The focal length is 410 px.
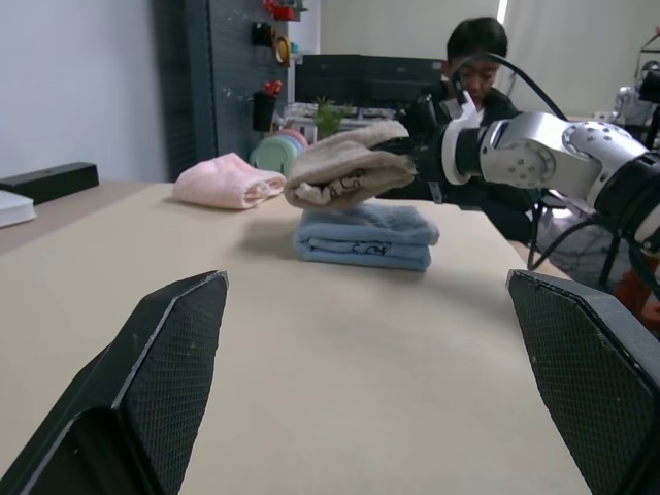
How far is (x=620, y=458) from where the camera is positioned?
2.48 inches

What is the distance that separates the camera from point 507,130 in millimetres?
374

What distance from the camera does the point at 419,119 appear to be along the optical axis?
435 mm

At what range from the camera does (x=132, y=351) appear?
0.063m

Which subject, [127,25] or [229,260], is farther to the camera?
[127,25]

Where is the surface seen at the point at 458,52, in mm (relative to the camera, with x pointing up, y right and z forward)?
(563, 364, 1151)

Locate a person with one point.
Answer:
(481, 46)

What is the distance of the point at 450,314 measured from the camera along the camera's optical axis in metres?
0.358

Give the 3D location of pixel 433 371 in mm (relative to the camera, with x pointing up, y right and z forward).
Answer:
(-86, 72, 283)

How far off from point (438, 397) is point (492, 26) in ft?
3.777

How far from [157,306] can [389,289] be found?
1.115 feet

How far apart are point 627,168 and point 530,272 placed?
0.297 meters

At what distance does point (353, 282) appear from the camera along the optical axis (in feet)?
1.346

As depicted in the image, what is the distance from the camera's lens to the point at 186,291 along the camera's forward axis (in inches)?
3.11

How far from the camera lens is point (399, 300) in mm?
379

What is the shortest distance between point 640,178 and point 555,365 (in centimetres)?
31.3

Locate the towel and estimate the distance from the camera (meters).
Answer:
[345,166], 0.442 meters

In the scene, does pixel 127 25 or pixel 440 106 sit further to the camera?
pixel 127 25

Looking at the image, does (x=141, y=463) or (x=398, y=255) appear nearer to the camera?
(x=141, y=463)
